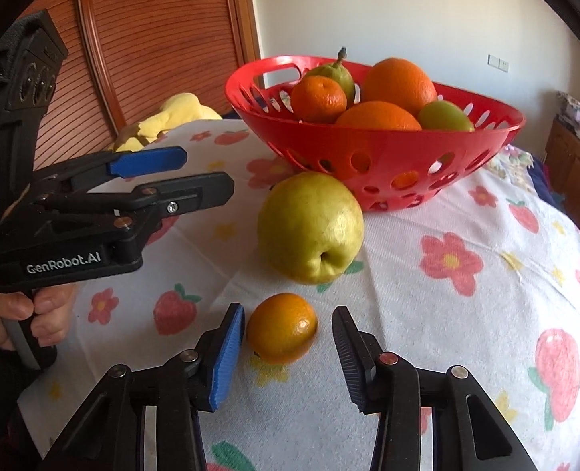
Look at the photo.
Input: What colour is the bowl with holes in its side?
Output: Red
Input: Is the point at column 310, row 225 located more distant from the camera compared to the surface at column 360, row 113? (yes/no)
Output: no
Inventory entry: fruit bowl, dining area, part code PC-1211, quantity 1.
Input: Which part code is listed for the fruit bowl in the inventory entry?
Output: The part code listed is PC-1211.
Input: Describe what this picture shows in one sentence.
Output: Black gripper fingers are positioned around a small orange fruit on a floral tablecloth, with a larger yellow-green fruit and a red bowl of fruit behind it.
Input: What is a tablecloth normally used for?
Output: Covering and protecting a table
Input: Estimate the distance from the camera to the small orange at column 282, row 327.
Output: 10.4 centimetres
Input: What's the range from the camera to the surface at column 312, row 295?
Output: 14.3 centimetres
